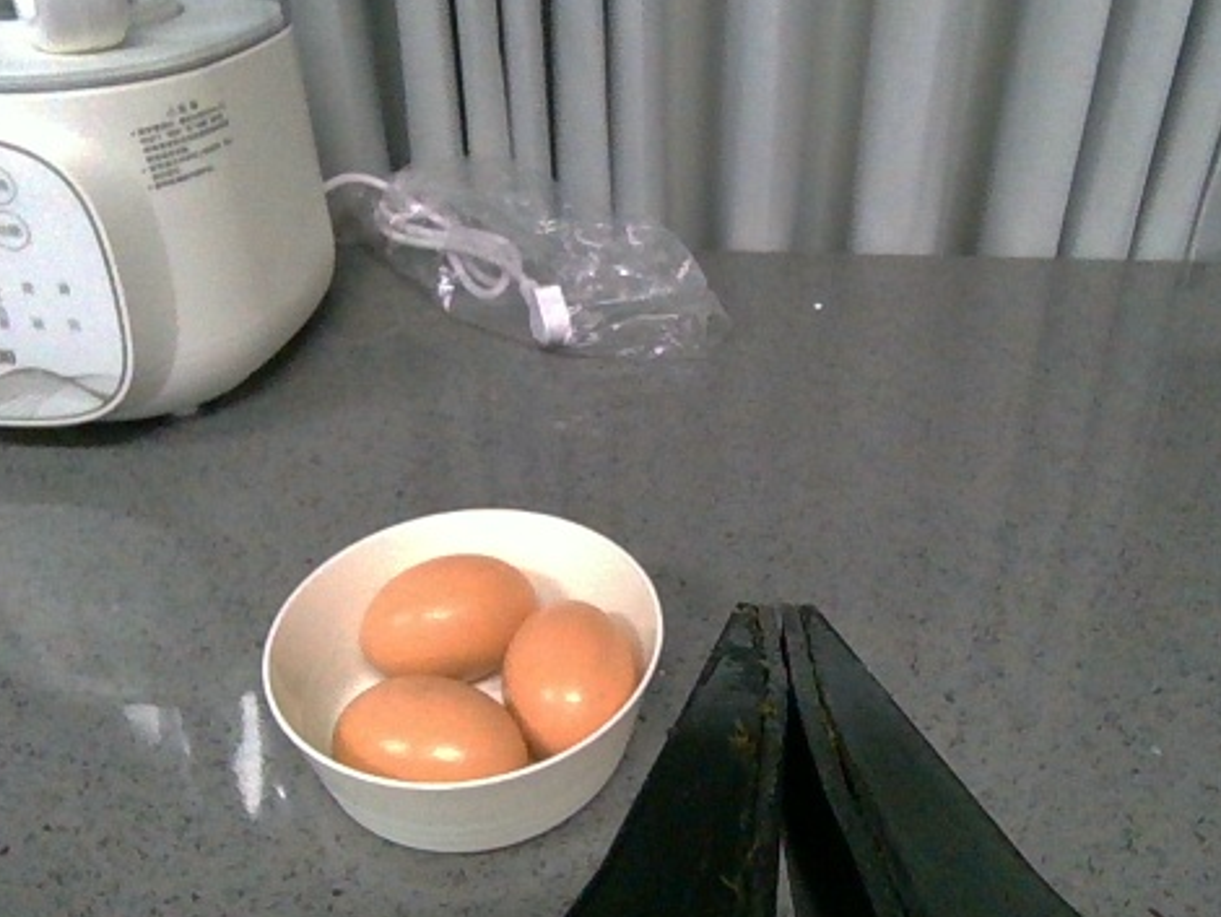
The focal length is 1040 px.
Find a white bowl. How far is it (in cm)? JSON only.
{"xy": [315, 668], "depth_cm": 32.3}
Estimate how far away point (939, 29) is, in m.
0.631
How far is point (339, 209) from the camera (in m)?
0.702
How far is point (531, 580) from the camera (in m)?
0.363
